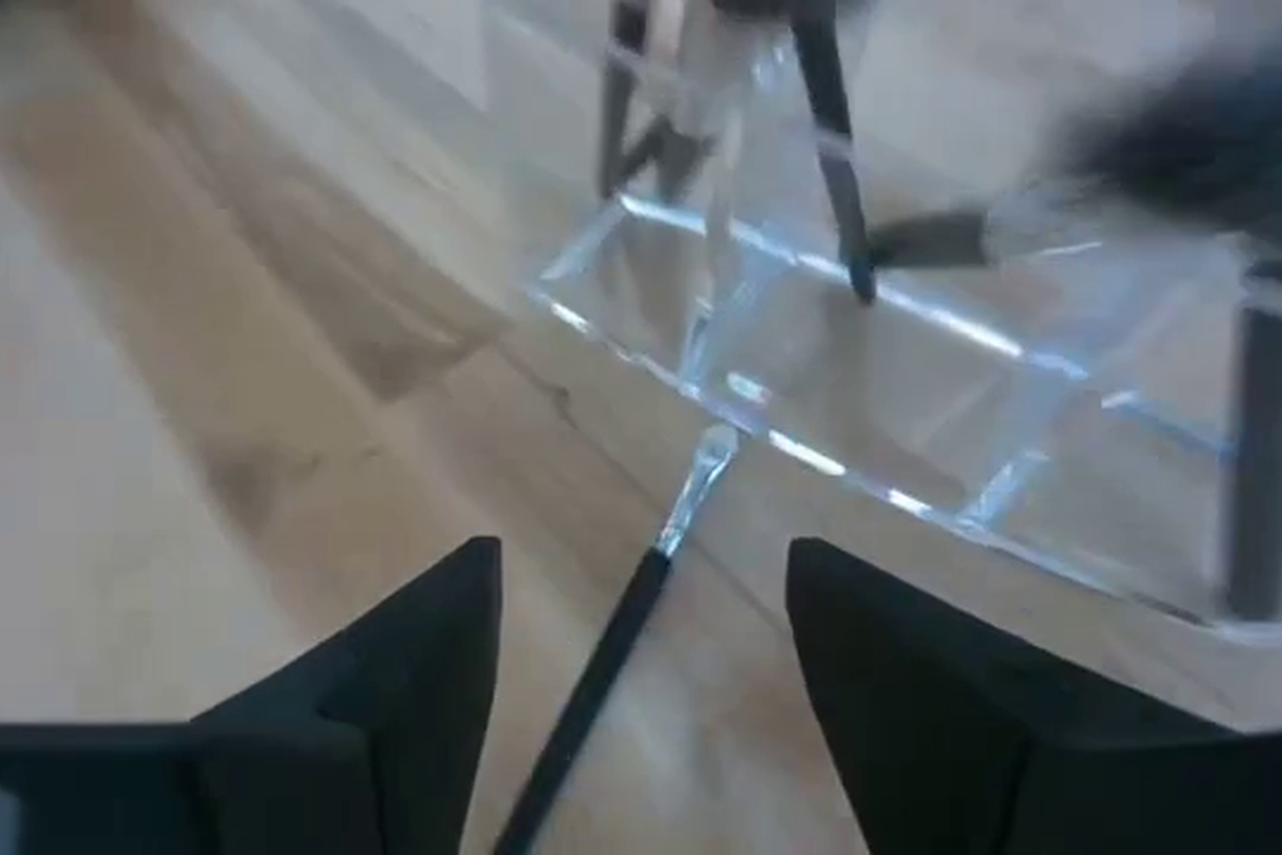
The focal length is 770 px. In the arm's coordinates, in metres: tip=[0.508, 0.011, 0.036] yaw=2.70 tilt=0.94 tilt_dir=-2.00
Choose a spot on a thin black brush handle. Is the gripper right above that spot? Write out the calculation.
Thin black brush handle: at (646, 585)
Where the gripper would land: (629, 660)
Gap right in the image: about 0.004 m
Gap up in the image: about 0.015 m
Image right, in the arm's axes = (cos(yaw), sin(yaw)) = (cos(2.70), sin(2.70)) = (-0.904, 0.427)
Image up, in the arm's axes = (-sin(yaw), cos(yaw)) = (-0.427, -0.904)
Move = gap right * image right + gap up * image up = 0.004 * (-0.904, 0.427) + 0.015 * (-0.427, -0.904) = (-0.010, -0.012) m
New position = tip + move = (0.508, 0.011) + (-0.010, -0.012) = (0.498, -0.001) m
Length of the move = sqrt((-0.010)^2 + (-0.012)^2) = 0.016 m
Lined up (within 0.02 m)? 0.016 < 0.02, so yes
